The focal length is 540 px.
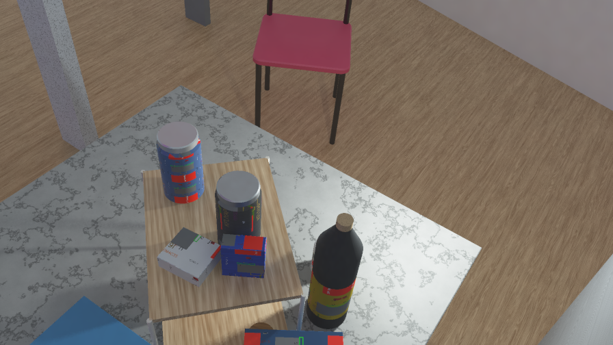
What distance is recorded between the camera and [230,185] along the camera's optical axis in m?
0.86

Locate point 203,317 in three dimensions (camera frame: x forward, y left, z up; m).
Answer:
(1.124, 0.214, -0.302)

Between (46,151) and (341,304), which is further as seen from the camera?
(46,151)

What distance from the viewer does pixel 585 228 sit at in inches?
97.42

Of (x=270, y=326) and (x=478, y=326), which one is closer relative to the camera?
(x=270, y=326)

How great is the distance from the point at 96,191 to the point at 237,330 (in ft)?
1.74

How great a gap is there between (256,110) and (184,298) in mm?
1803

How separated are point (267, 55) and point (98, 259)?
143.9cm

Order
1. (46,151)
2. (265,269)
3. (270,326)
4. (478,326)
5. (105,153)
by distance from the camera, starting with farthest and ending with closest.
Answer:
1. (46,151)
2. (478,326)
3. (105,153)
4. (270,326)
5. (265,269)

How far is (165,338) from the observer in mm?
1086

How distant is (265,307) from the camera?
115.1 cm

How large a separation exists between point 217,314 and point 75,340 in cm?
27.5

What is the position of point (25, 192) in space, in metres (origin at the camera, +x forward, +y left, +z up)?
(1.328, 0.689, -0.050)

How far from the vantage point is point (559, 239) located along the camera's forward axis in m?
2.42

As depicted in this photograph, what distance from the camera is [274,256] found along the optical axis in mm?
952

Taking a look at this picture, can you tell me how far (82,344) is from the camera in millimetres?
1026

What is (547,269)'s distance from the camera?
229.6 cm
